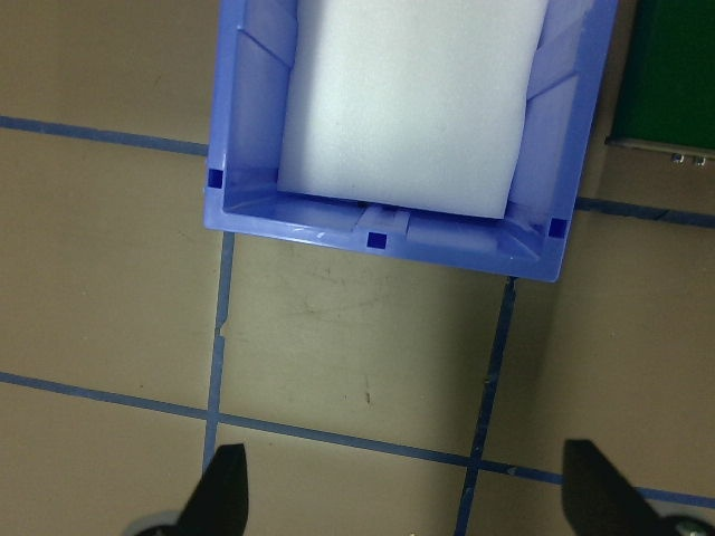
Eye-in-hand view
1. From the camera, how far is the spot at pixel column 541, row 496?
approximately 458 millimeters
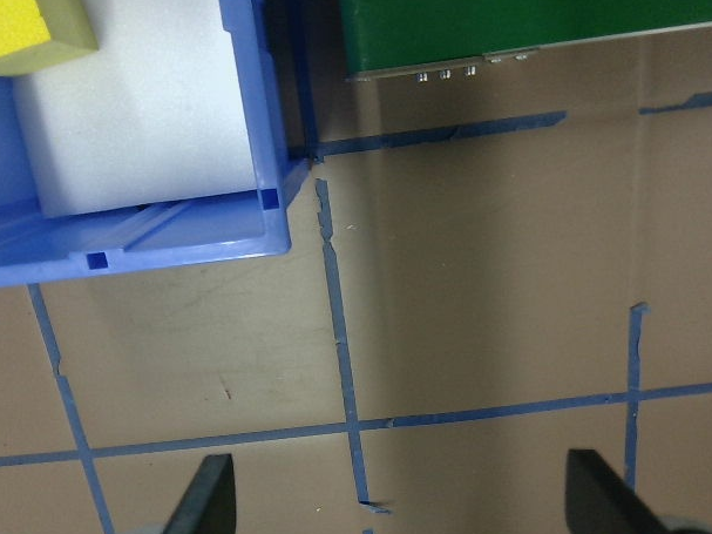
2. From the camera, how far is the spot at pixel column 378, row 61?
approximately 320 millimeters
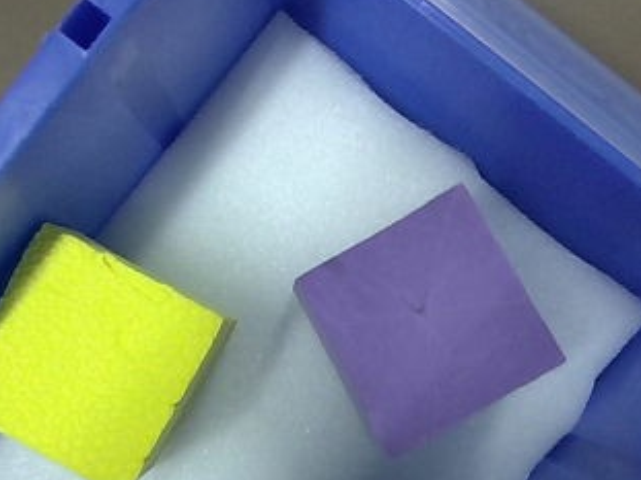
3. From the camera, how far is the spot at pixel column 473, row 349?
approximately 279 millimeters
